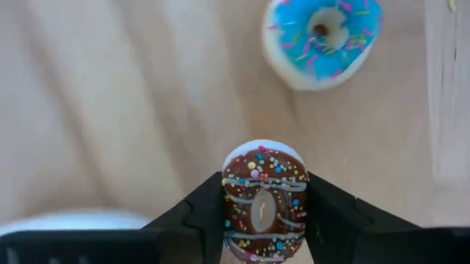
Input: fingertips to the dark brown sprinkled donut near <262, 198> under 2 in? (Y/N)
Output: Y
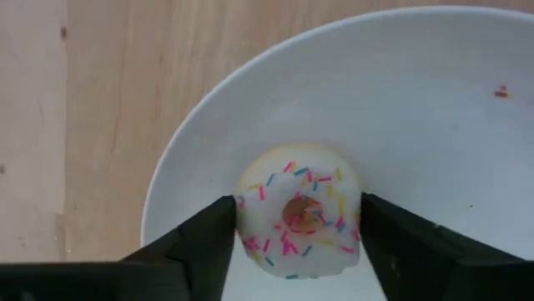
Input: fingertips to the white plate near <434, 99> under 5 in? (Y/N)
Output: Y
